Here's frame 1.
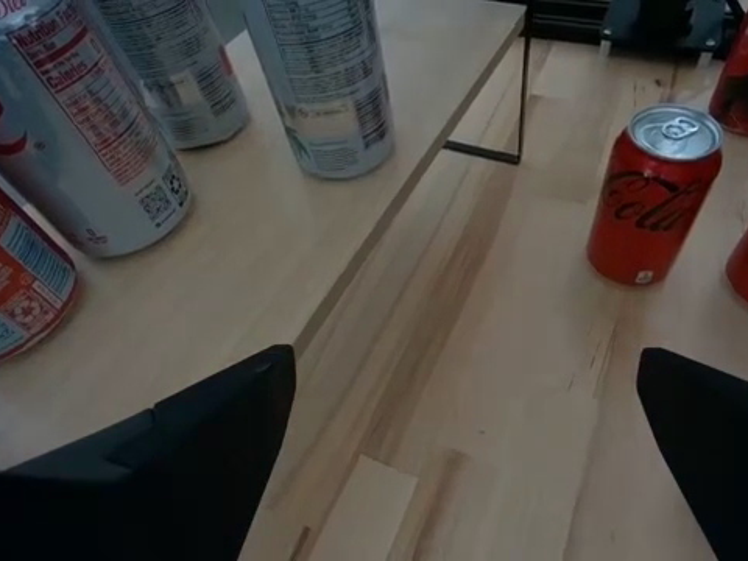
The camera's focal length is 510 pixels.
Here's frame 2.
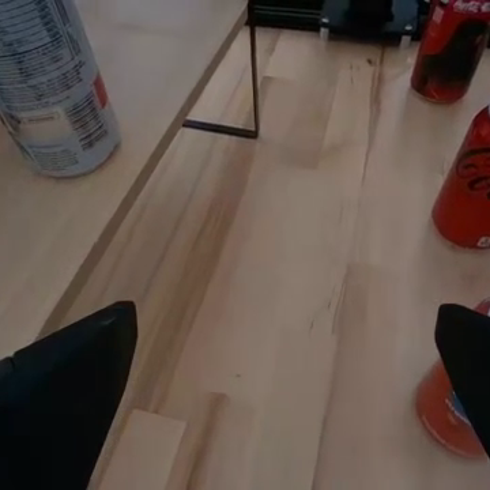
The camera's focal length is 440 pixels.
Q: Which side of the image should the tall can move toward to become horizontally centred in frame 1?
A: Right.
